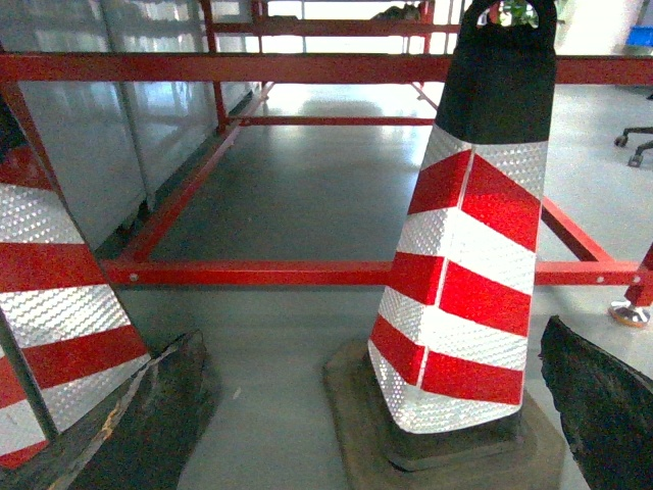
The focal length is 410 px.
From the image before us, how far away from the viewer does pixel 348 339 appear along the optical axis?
91.8 cm

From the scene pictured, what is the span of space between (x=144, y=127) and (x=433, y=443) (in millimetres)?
1238

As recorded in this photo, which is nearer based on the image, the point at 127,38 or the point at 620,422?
the point at 620,422

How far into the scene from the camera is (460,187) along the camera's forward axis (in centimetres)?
46.4

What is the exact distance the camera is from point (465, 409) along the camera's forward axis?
23.65 inches

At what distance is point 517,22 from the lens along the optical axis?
426 millimetres

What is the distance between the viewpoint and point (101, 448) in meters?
0.064

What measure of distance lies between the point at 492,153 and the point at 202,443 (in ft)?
2.068

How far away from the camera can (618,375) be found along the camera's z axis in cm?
7.6

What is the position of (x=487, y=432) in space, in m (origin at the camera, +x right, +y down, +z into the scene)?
(0.241, 0.284, 0.655)

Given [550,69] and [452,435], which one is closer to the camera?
[550,69]

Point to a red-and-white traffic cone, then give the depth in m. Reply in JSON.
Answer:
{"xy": [459, 256], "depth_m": 0.496}

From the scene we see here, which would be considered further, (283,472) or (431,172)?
(283,472)

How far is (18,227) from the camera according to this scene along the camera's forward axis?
18.26 inches

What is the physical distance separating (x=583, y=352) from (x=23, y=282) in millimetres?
565

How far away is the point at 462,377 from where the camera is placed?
22.73 inches

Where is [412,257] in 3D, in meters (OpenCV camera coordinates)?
(0.106, 0.004, 0.574)

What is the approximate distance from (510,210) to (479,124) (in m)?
0.112
